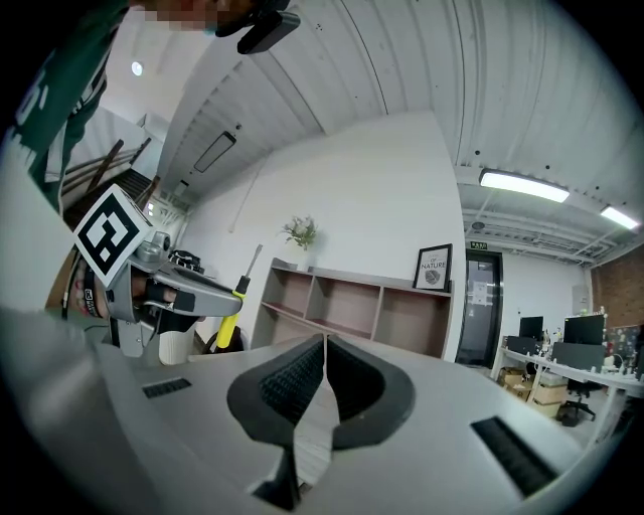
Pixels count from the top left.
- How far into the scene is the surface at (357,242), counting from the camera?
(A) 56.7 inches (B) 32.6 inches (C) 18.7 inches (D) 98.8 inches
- B
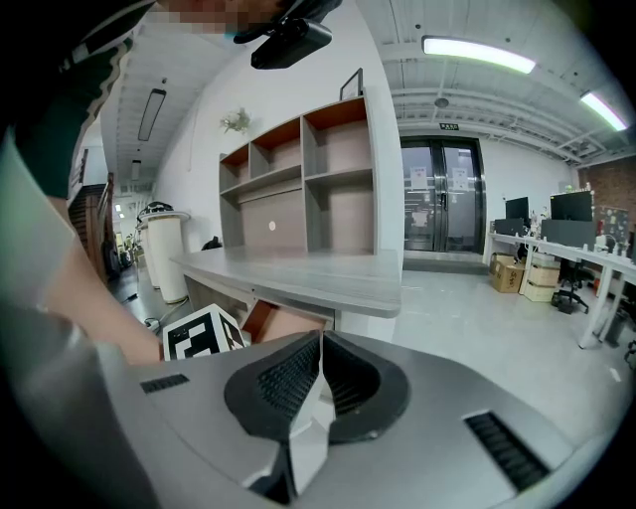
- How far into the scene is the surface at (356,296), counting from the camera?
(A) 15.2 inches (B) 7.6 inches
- B
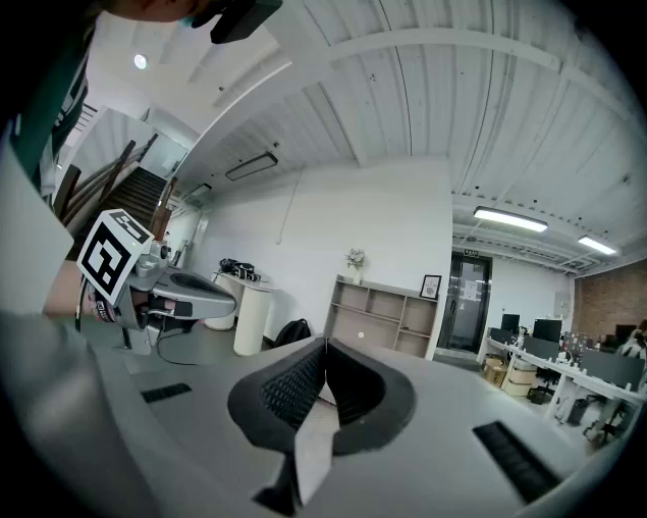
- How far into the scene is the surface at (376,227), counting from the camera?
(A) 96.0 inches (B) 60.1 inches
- B
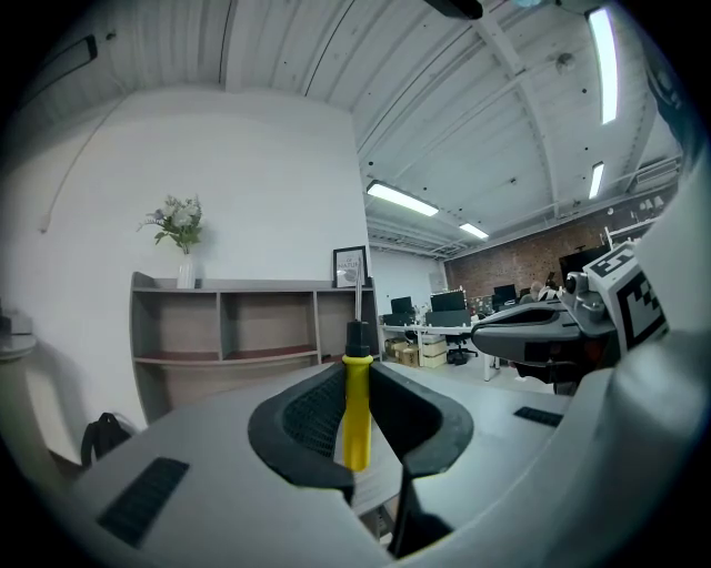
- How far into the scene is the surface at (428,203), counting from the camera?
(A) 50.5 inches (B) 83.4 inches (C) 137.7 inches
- B
